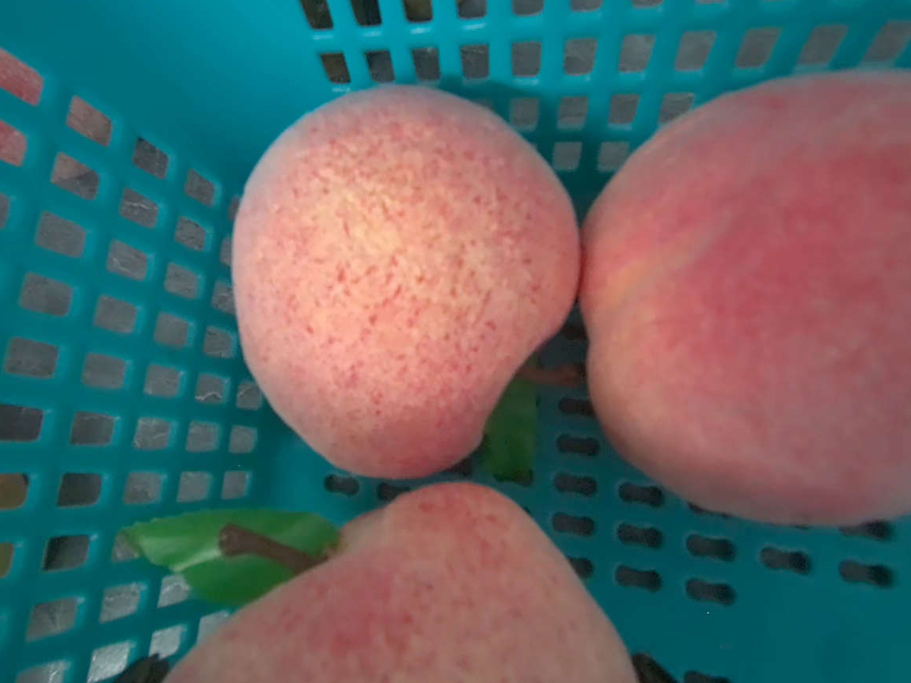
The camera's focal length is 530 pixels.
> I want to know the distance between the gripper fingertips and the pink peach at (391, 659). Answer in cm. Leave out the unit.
3.3
